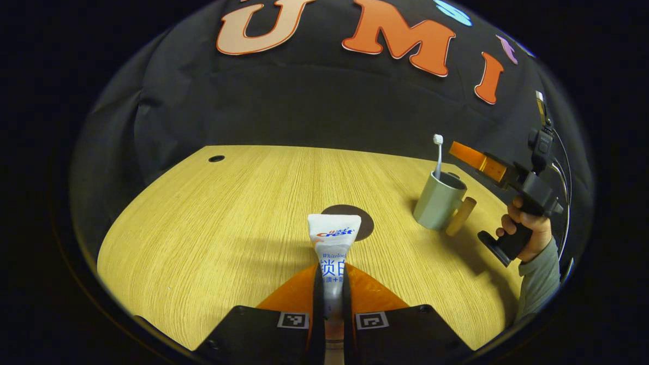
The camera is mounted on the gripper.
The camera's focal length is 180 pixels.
deeper object, the surface at (376, 220) vs the surface at (261, 166) - the surface at (261, 166)
grey cup visible - true
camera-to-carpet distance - not visible
